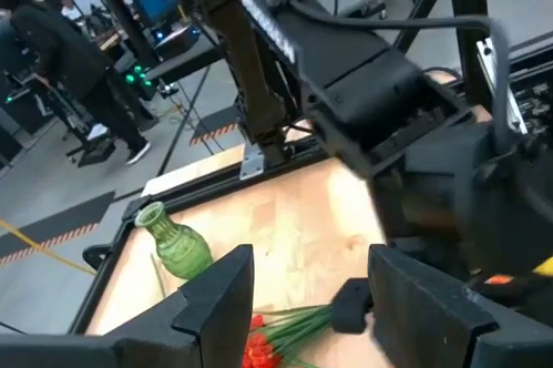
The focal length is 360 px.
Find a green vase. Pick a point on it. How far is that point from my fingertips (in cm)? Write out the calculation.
Where the fingertips would meet: at (315, 266), depth ~ 11.0 cm
Green vase: at (182, 245), depth ~ 53.8 cm
Ahead = object depth - fingertip depth = 53.8 - 11.0 = 42.8 cm
Right of the fingertips ~ -16.0 cm
Down from the fingertips ~ 4.4 cm
Straight-line distance = sqrt(ahead**2 + right**2 + down**2) = sqrt(42.8**2 + (-16.0)**2 + 4.4**2) = 45.9 cm
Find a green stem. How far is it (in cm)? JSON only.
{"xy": [299, 364], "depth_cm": 39.7}
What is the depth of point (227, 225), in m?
0.65
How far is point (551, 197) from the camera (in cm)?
17.6
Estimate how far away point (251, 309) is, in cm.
9.7
